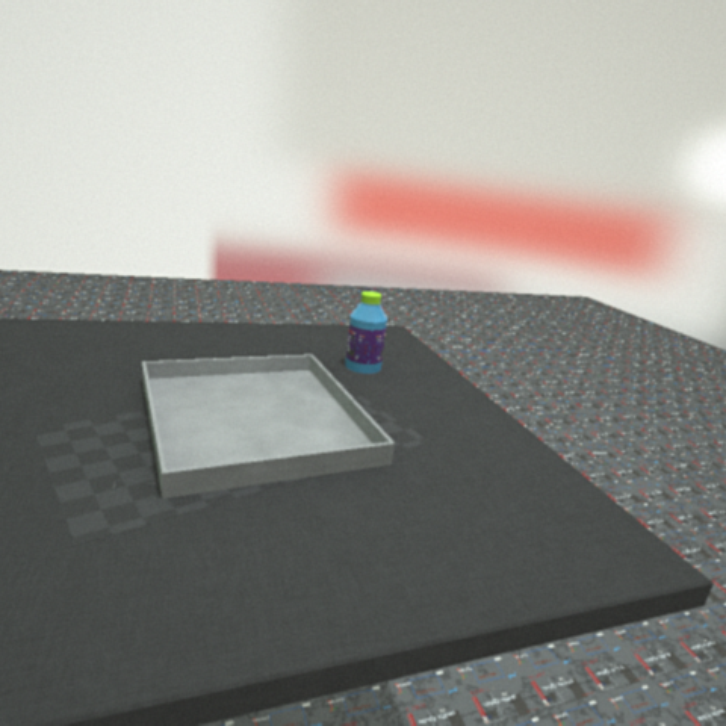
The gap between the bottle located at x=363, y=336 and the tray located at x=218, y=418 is 6.2 cm.
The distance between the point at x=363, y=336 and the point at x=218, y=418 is 26.8 cm.
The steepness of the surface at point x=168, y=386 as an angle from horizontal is 0 deg.
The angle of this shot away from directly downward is 70 deg.
